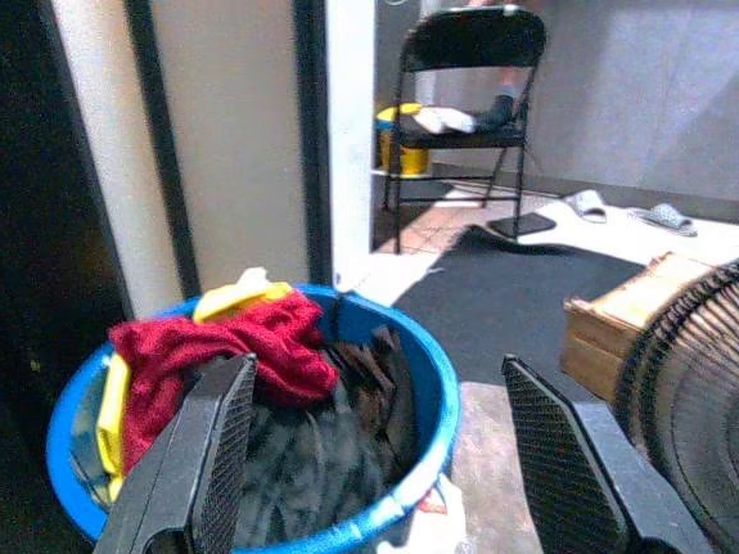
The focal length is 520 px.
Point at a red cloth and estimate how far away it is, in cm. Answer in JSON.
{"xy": [161, 347], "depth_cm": 44.3}
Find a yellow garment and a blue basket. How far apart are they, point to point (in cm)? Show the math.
Yellow garment: at (112, 410), depth ≈ 43.0 cm
Blue basket: at (435, 384), depth ≈ 42.7 cm
Gap in the image plane ≈ 26.6 cm
Depth gap = 43.0 - 42.7 = 0.3 cm
Straight-line distance = √(gap in the image plane² + depth gap²) = √(26.6² + 0.3²) = 26.6 cm
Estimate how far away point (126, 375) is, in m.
0.450
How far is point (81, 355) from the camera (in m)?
0.496
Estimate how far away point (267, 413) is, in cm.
46.8
